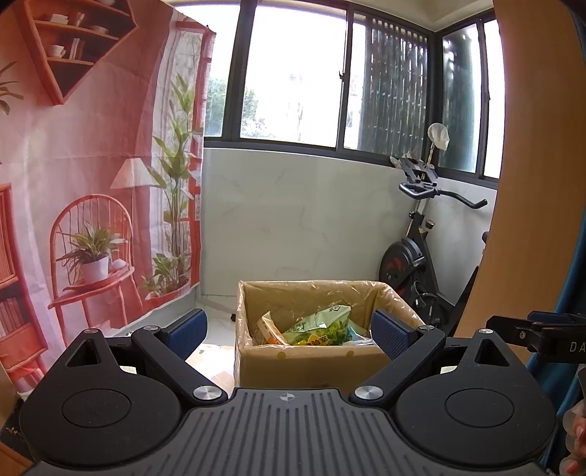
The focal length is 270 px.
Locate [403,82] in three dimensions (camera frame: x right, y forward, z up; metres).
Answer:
(0.881, 1.702, 1.279)

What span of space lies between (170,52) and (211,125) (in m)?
0.737

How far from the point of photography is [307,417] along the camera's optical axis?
2.07 inches

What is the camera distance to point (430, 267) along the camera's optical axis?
52.59 inches

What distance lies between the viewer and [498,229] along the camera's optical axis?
58.5cm

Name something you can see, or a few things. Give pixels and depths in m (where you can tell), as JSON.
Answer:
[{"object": "wooden panel", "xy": [531, 165]}, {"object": "green snack bag", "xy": [319, 326], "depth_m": 0.434}, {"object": "red printed backdrop", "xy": [92, 165], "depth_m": 0.758}, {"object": "exercise bike", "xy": [421, 256], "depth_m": 1.405}, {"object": "orange packet", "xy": [266, 330], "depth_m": 0.430}, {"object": "cardboard box", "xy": [311, 361], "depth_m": 0.322}]

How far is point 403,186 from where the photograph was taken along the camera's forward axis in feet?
4.169

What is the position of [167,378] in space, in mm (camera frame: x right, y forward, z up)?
(-34, 65, -36)

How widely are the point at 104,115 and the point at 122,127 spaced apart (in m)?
0.099

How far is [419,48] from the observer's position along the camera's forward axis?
1606 mm

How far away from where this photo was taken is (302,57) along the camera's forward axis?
5.160 feet

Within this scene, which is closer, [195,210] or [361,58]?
[195,210]

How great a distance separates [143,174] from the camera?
1.014m

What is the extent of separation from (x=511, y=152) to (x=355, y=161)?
1.228 m

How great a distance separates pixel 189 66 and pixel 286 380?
140.2 centimetres

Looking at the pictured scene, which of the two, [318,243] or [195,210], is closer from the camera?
[195,210]

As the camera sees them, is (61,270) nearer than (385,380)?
No

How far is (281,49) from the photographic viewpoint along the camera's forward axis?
5.047 ft
